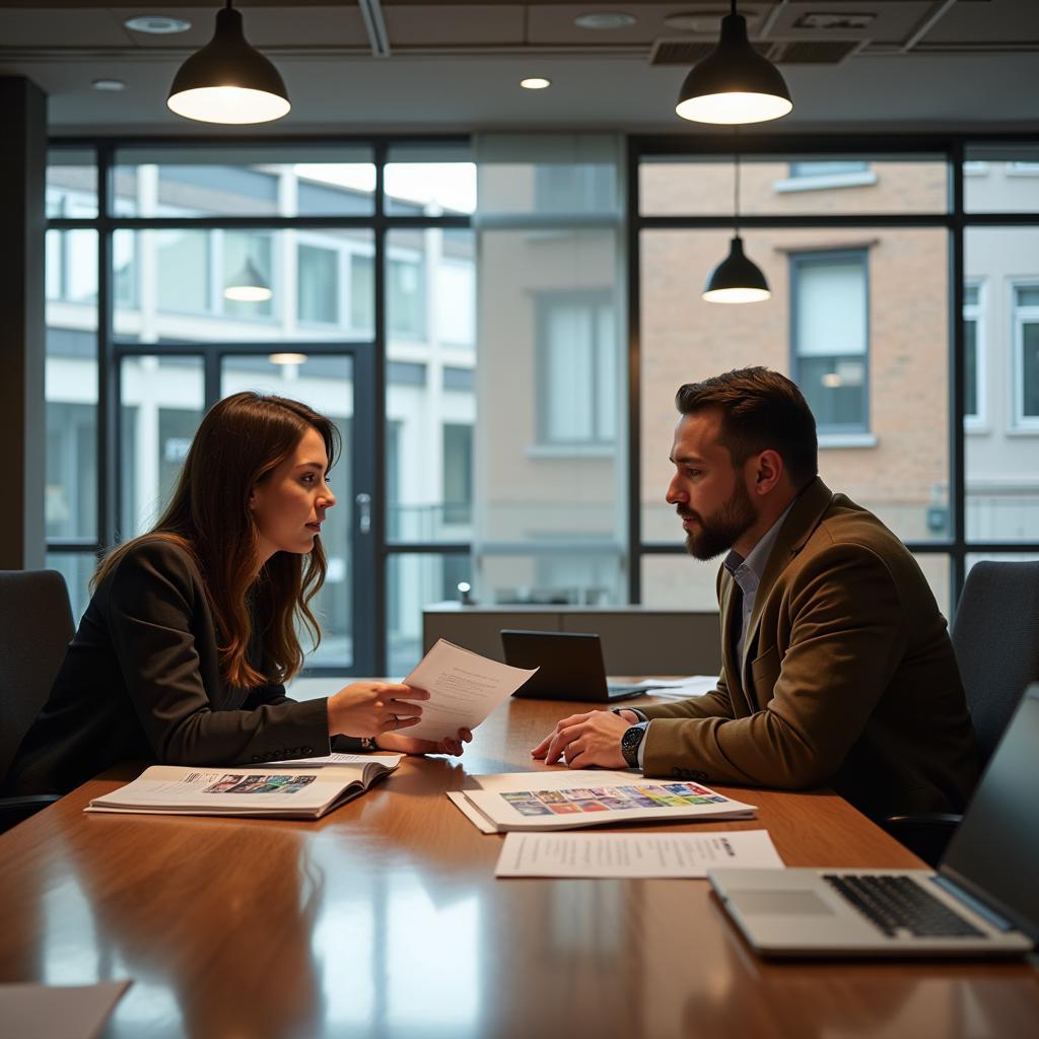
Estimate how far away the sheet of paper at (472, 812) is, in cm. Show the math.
Edge pixels: (452, 791), (493, 834)
Actual size: about 7.7 cm
Apparent size = sqrt((493 - 452)^2 + (834 - 791)^2) = 59 px
Focal length: about 1230 px
Distance from the camera = focal length * actual size / apparent size = 1230 * 7.7 / 59 = 160.5 cm
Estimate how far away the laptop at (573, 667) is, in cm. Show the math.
Edge pixels: (501, 633), (646, 692)
Actual size: about 35.0 cm
Apparent size = sqrt((646 - 501)^2 + (692 - 633)^2) = 157 px
Distance from the camera = focal length * actual size / apparent size = 1230 * 35.0 / 157 = 274.2 cm
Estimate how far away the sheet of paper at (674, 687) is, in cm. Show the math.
Edge pixels: (640, 683), (718, 678)
Actual size: about 18.2 cm
Apparent size = sqrt((718 - 640)^2 + (683 - 678)^2) = 78 px
Distance from the camera = focal length * actual size / apparent size = 1230 * 18.2 / 78 = 287.0 cm
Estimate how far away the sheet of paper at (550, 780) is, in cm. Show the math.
Edge pixels: (464, 785), (639, 776)
Actual size: about 25.8 cm
Apparent size = sqrt((639 - 464)^2 + (785 - 776)^2) = 175 px
Distance from the camera = focal length * actual size / apparent size = 1230 * 25.8 / 175 = 181.3 cm
